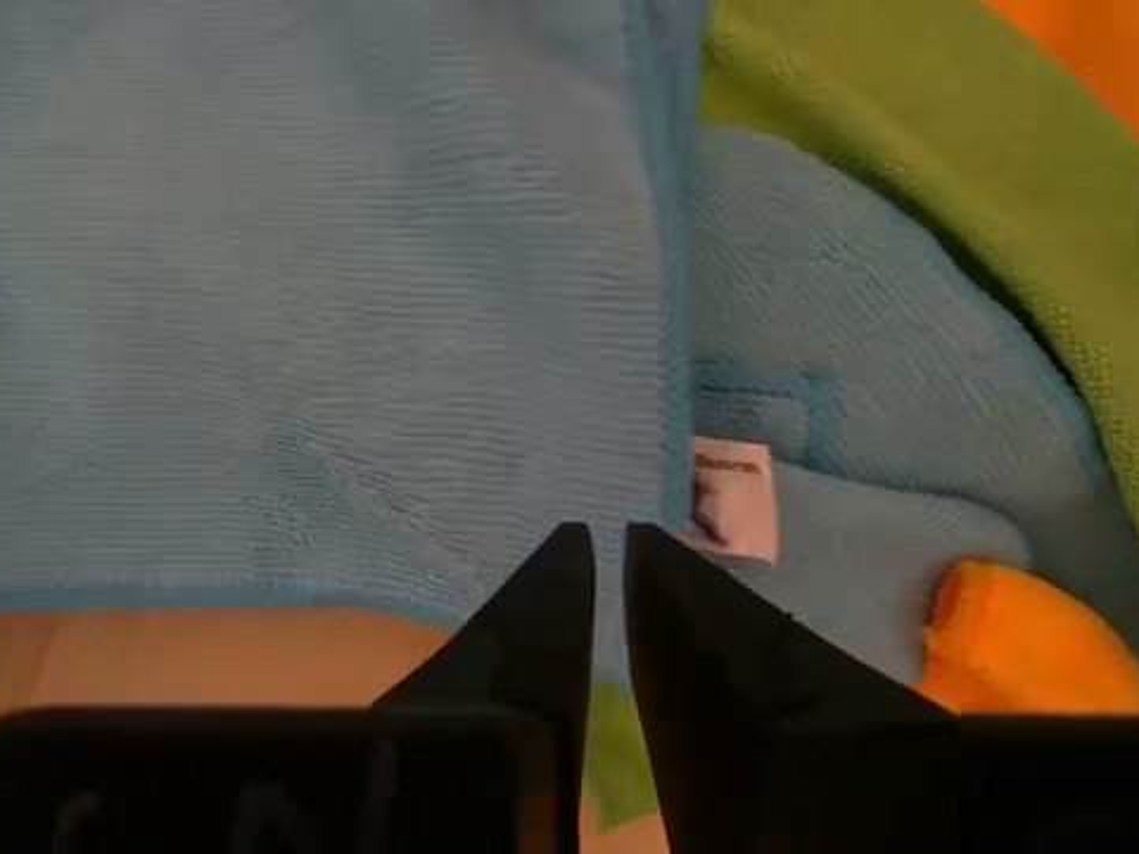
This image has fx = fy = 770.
The estimate for the length of the white label at [729, 494] is two centimetres.
